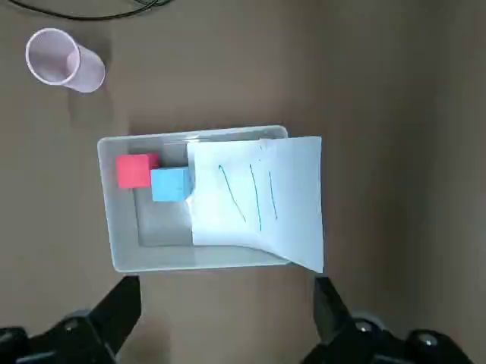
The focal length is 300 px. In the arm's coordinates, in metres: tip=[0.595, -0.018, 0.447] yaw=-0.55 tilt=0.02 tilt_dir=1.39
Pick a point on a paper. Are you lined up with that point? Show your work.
Paper: pixel (293, 205)
Where the gripper would land: (245, 187)
Error right in the image ≈ 0.082 m
Error up in the image ≈ -0.019 m
Image right, in the arm's axes = (cos(yaw), sin(yaw)) = (cos(-0.55), sin(-0.55)) = (0.853, -0.523)
Image up, in the arm's axes = (-sin(yaw), cos(yaw)) = (0.523, 0.853)
Move = error right × image right + error up × image up = 0.082 × (0.853, -0.523) + (-0.019) × (0.523, 0.853) = (0.060, -0.059) m
New position = tip + move = (0.595, -0.018) + (0.060, -0.059) = (0.655, -0.077) m
Length of the move = √(0.060² + (-0.059)²) = 0.084 m
Lined up (within 0.02 m)? 0.084 ≥ 0.02, so no
